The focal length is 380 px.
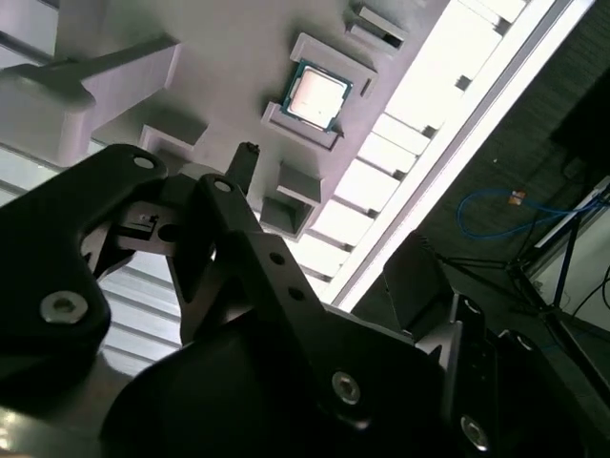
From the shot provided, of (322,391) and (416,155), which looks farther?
(416,155)

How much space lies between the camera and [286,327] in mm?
72

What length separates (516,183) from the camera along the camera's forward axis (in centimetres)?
122.3

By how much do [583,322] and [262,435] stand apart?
1684 millimetres

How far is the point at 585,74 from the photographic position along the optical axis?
1037 mm

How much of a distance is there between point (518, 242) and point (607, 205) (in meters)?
0.30

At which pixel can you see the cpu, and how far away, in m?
[315, 94], 0.250 m

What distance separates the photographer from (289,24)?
240mm

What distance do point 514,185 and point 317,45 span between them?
120.3cm

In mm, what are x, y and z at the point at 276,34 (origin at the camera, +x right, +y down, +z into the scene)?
(-18, -125, 243)

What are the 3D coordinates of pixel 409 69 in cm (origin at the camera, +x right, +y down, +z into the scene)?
(7.2, -10.8, 25.8)

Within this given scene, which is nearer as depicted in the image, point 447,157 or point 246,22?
point 246,22

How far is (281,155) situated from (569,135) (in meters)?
1.20

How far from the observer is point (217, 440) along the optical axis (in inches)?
2.15

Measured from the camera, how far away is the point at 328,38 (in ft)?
0.80

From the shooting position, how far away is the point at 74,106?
13.3 cm

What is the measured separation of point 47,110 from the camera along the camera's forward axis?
13.2cm
